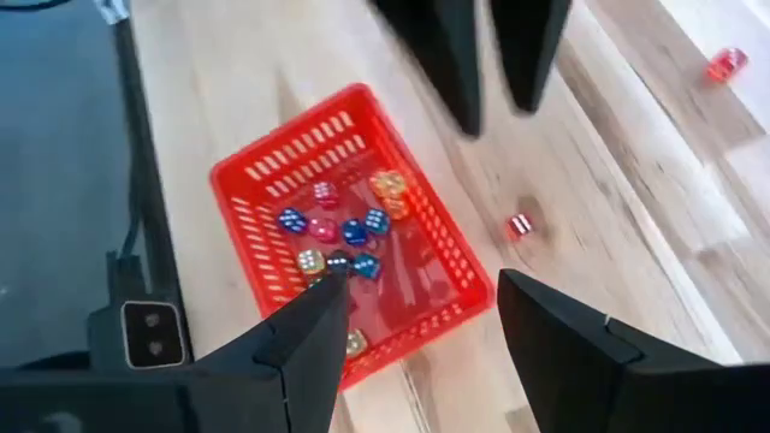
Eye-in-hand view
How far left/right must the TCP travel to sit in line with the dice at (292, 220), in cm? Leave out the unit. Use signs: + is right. -8.0
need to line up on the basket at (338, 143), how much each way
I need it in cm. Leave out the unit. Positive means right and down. (-4.8, -0.7)
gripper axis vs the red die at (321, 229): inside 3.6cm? no
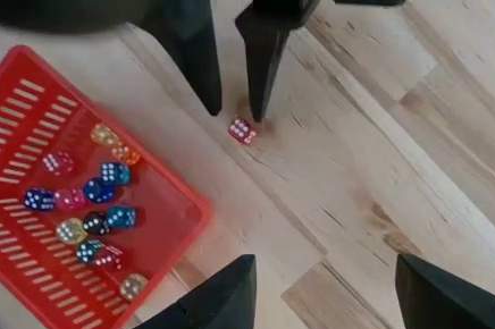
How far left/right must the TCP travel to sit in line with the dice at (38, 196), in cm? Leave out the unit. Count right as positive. -19.0
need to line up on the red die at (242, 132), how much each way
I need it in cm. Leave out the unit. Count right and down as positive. (-4.6, -1.6)
